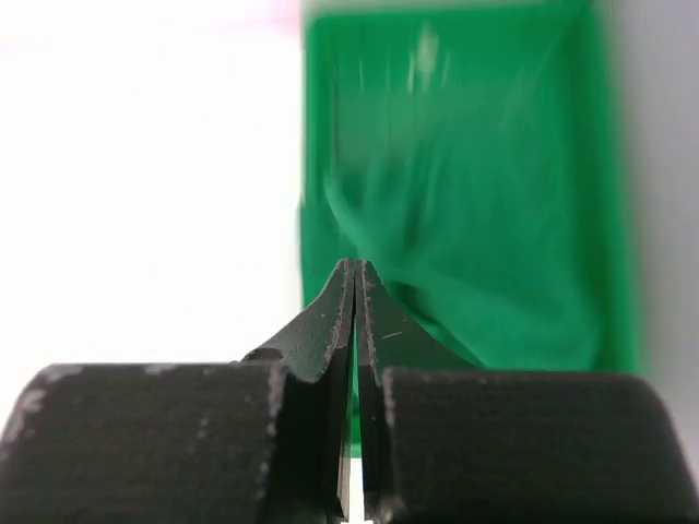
As far as I can tell, point column 489, row 85 is 41 cm from the camera.
As far as I can tell, point column 299, row 97 is 46 cm from the camera.
As far as I can tell, point column 237, row 179 is 45 cm from the camera.
As far as I can tell, point column 73, row 171 is 47 cm from the camera.
